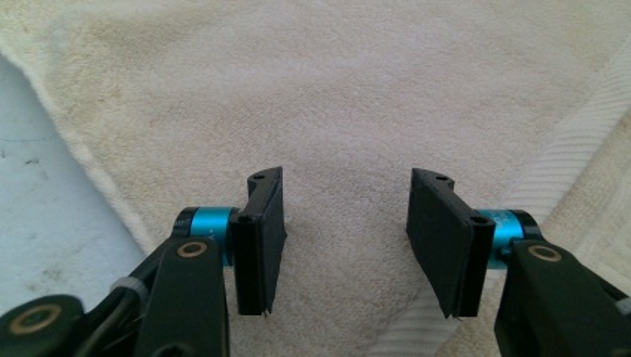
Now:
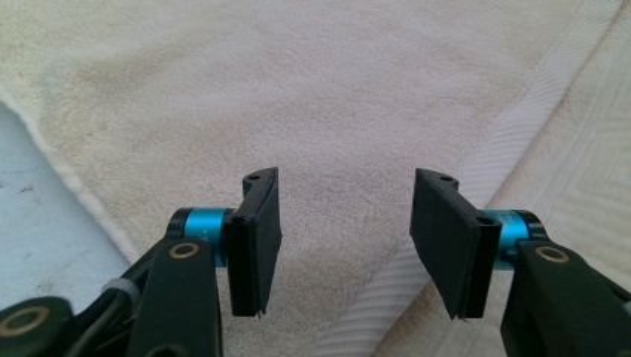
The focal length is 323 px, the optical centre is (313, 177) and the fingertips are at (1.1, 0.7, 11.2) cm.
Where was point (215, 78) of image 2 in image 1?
[244, 52]
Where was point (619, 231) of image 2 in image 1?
out of view
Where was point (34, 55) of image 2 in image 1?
[43, 10]
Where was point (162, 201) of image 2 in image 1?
[183, 186]
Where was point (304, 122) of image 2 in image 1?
[344, 110]
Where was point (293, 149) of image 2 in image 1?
[332, 140]
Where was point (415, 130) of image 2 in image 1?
[468, 130]
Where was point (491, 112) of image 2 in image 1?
[552, 117]
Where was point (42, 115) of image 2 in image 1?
[49, 70]
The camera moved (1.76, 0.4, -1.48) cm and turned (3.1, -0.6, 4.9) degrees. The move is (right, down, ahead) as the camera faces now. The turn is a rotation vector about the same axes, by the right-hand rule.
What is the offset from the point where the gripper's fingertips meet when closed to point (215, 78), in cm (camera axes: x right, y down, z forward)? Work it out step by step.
Match in image 1: (244, 52)
Lens distortion: small
Corrected for the turn = (244, 52) rotated by (-3.1, 0.6, -4.9) degrees = (239, 78)
Disparity in x = 239 - 215 = 24 px
Pixels from centre = 239 - 313 = -74 px
Depth = (focal length * move right - pixels from centre * move ahead) / disparity = (323 * 1.76 - (-74) * (-1.48)) / 24 = (568.48 - 109.52) / 24 = 458.96 / 24 = 19.1 cm
Right of the camera = (x - centre x) * depth / focal length = (215 - 313) * 19.1 / 323 = -5.8 cm
Down from the camera = (y - centre y) * depth / focal length = (78 - 177) * 19.1 / 323 = -5.9 cm
Offset = (right, down, depth) - fingertips = (-5.8, -5.9, 19.1) - (1.1, 0.7, 11.2) = (-6.9, -6.6, 7.9) cm
If I closed now, would that point be between the fingertips? no
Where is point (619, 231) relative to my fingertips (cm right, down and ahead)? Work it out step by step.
Match in image 1: out of view, so can't triangulate
Depth ≈ 12.3 cm
Right of the camera ≈ 11.8 cm
Down from the camera ≈ 2.1 cm
Offset = (right, down, depth) - fingertips = (11.8, 2.1, 12.3) - (1.1, 0.7, 11.2) = (10.7, 1.4, 1.1) cm
If I closed now, would that point be between the fingertips? no
